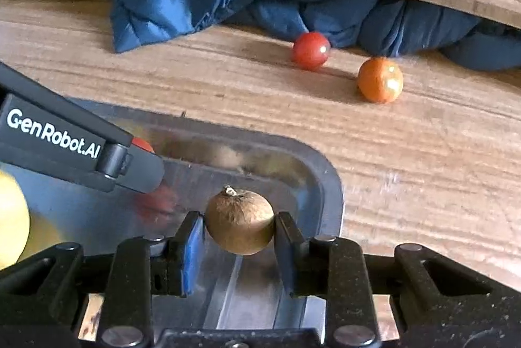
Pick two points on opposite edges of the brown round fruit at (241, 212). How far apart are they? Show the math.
Actual size: about 2.4 cm
Edge pixels: (231, 253), (247, 190)
Size in the image = sqrt((247 - 231)^2 + (253 - 190)^2) = 65 px
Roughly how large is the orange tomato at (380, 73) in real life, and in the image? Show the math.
Actual size: about 3.0 cm
Edge pixels: (380, 56), (380, 103)
Size in the image = 103 - 56 = 47 px
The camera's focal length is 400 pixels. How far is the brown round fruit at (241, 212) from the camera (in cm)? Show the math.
Depth = focal length * actual size / size in the image = 400 * 2.4 / 65 = 14.8 cm
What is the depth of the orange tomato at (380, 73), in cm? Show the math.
Depth = focal length * actual size / size in the image = 400 * 3.0 / 47 = 25.5 cm
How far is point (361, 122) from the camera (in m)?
0.24
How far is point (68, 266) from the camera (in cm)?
7.8
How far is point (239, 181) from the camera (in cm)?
21.5
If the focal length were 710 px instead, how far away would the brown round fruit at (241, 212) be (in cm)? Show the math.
Depth = focal length * actual size / size in the image = 710 * 2.4 / 65 = 26.2 cm
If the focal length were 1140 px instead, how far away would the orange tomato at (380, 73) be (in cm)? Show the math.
Depth = focal length * actual size / size in the image = 1140 * 3.0 / 47 = 72.8 cm
